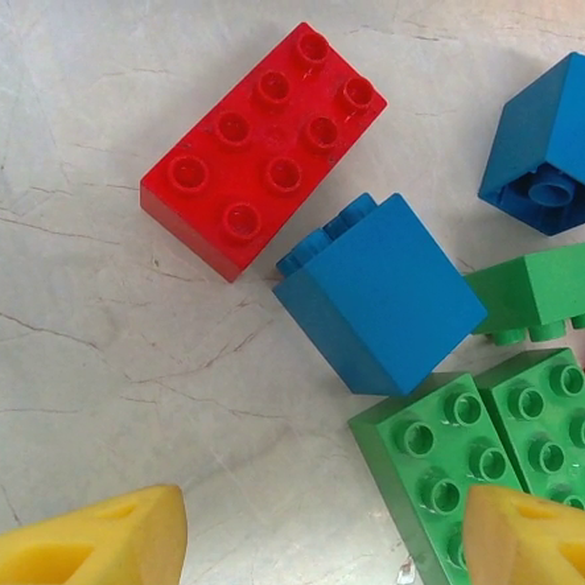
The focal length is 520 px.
### Sweeping the gripper from the image's right edge toward its left edge, which object does it meet first, the red lego at <225, 190> or the blue lego at <371, 287>?
(1) the blue lego (2) the red lego
1

### If a scanner bar swept this photo starting at its right side, which would it pass over sooner, the red lego at <225, 190> or the blue lego at <371, 287>?
(1) the blue lego (2) the red lego
1

